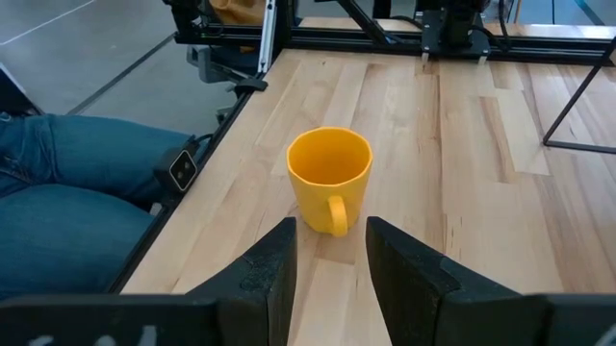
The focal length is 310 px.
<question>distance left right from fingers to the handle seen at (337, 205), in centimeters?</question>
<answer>right: 2.0 centimeters</answer>
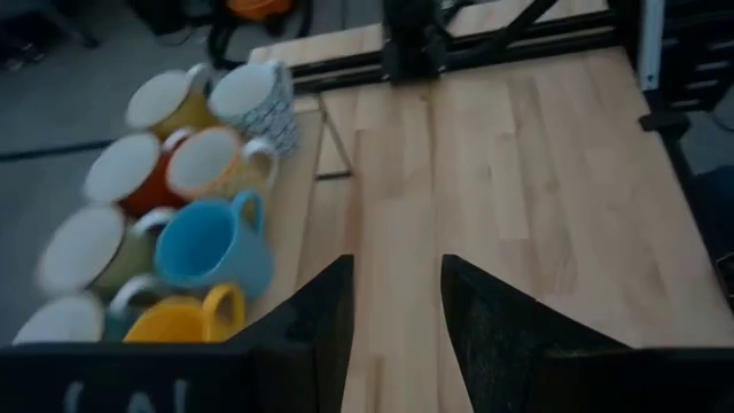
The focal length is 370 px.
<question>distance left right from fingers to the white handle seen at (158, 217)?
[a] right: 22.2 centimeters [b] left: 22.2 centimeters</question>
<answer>b</answer>
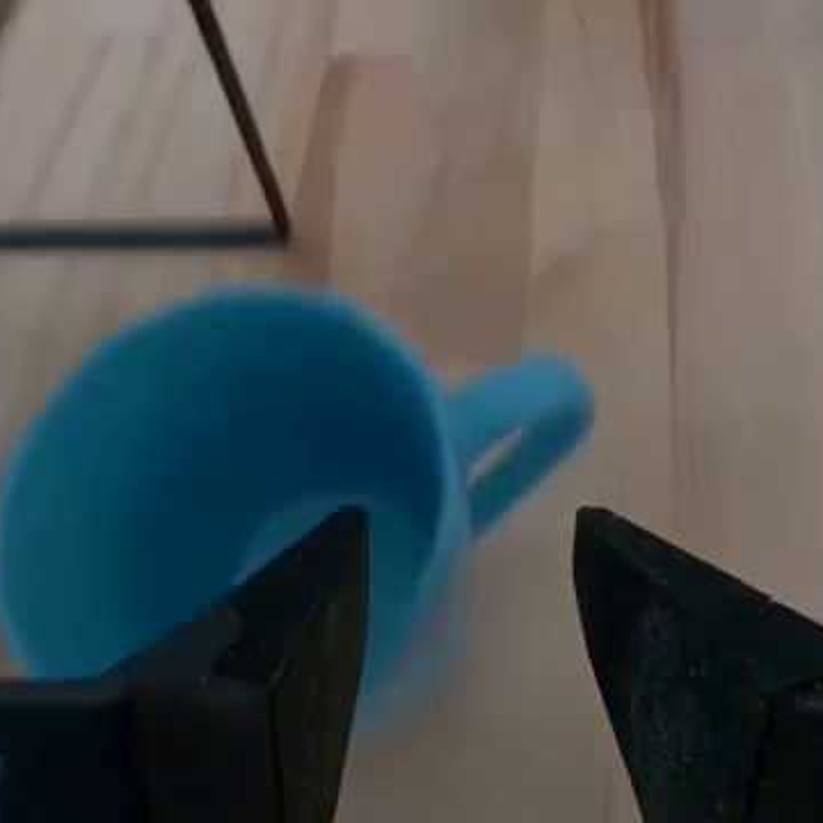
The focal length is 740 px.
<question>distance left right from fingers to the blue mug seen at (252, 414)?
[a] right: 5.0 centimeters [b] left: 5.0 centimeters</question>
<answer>b</answer>
